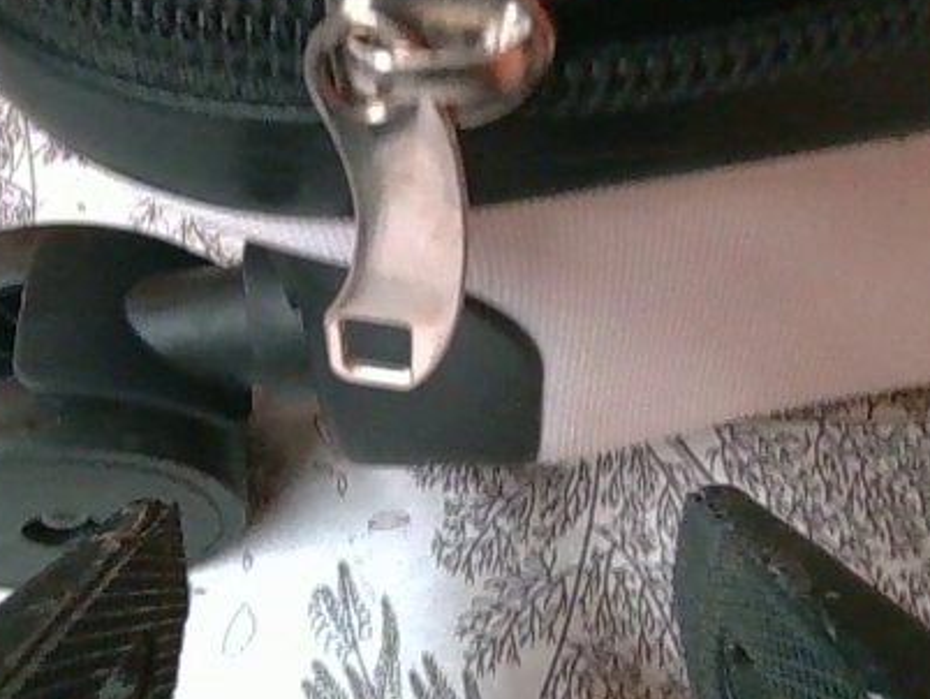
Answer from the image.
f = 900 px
The black wheel at <40, 480> gets reached by a sideways scan starting at the image centre if the scan goes which way, right or left?
Answer:
Left
Were the black wheel at <40, 480> exchanged with an item placed at the very middle of the picture, in which direction, left or right, would the black wheel at <40, 480> be carried?
Answer:
Right
If the hand sits mid-frame, which side of it, right or left, has more room to spare because of the pale shell at <827, 271>?
Answer:
Left
If the pale shell at <827, 271> were shoved to the left across the picture, would it head toward the edge or the middle?
Answer:
The middle
